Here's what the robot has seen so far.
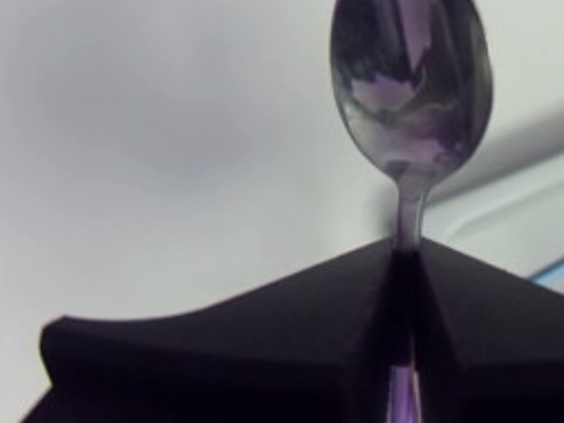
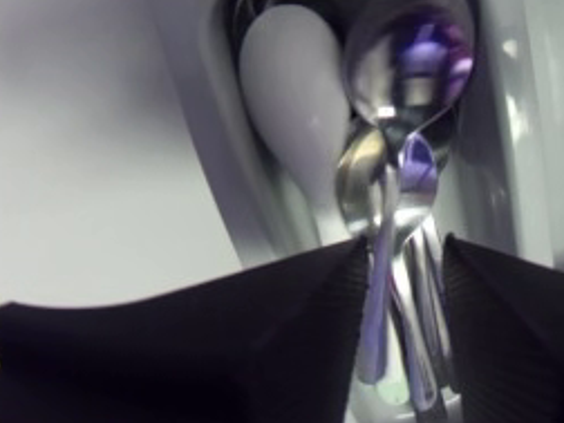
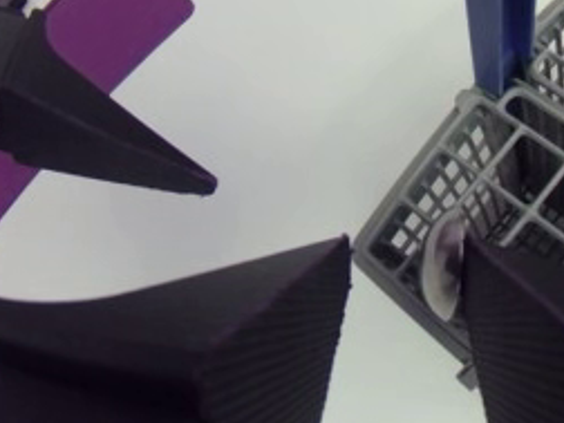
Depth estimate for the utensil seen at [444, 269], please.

About 11.7cm

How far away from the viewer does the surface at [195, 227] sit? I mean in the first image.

About 22.5cm

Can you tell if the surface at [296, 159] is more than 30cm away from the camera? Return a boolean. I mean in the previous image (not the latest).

False

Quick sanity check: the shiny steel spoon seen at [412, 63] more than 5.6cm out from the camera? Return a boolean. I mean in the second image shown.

True

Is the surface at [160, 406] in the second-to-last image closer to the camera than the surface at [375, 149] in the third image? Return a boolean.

True

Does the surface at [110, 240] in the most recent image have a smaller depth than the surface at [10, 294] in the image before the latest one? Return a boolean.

False

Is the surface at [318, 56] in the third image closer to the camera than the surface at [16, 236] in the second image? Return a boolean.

False

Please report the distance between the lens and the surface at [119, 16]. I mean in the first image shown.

About 23.1cm

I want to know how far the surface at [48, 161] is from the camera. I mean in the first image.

About 22.8cm

